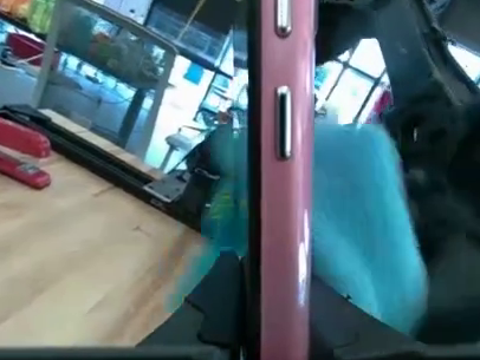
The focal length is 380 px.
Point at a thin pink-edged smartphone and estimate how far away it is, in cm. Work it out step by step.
Location: (281, 10)
Edge pixels: (249, 203), (310, 204)
Span in the image = sqrt((310 - 249)^2 + (204 - 203)^2) = 61 px
Physical span: about 1.0 cm
Distance = focal length * physical span / span in the image = 380 * 1.0 / 61 = 6.2 cm
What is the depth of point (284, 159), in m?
0.063
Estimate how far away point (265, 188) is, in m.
0.063
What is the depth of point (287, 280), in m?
0.063
